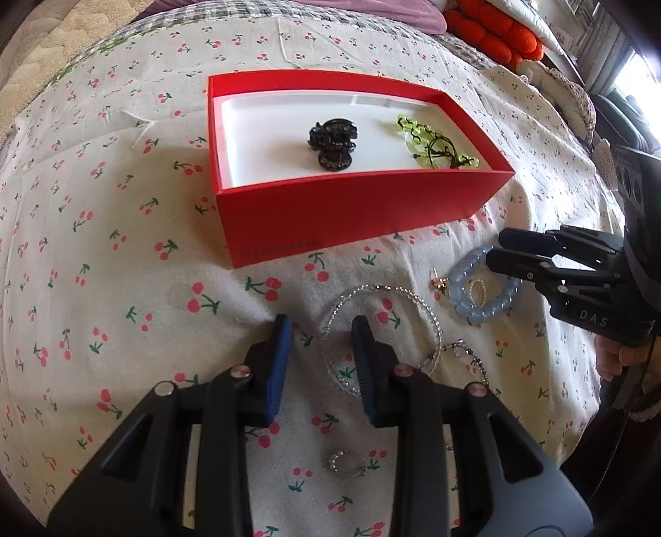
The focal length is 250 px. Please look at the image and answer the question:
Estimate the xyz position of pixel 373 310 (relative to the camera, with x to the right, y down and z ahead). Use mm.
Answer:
(27, 25, 125)

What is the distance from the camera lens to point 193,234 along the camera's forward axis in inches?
4.52

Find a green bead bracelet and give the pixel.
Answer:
(434, 142)

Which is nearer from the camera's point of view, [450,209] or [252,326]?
[252,326]

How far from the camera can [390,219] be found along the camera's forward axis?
13.1 cm

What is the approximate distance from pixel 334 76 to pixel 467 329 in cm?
17.8

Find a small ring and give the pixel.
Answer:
(347, 462)

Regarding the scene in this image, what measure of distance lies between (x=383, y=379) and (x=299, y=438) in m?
0.054

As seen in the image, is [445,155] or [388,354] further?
[445,155]

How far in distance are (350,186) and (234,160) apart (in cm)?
5.3

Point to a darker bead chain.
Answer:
(479, 361)

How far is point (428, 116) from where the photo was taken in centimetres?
15.7

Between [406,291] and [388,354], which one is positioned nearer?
[388,354]

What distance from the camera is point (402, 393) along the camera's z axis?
6.6 cm

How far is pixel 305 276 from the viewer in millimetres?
124

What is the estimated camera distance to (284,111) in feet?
0.412

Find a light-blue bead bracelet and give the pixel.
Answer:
(483, 293)

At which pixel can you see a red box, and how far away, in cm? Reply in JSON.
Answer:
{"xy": [355, 206], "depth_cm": 10.7}

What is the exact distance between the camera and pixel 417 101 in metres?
0.158

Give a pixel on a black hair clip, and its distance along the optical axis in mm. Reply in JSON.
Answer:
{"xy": [332, 142], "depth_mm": 107}

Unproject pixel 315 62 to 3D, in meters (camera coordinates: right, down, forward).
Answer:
(-0.006, -0.233, 0.233)

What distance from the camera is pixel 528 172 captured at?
233 millimetres

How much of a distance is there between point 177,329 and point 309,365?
6.2cm
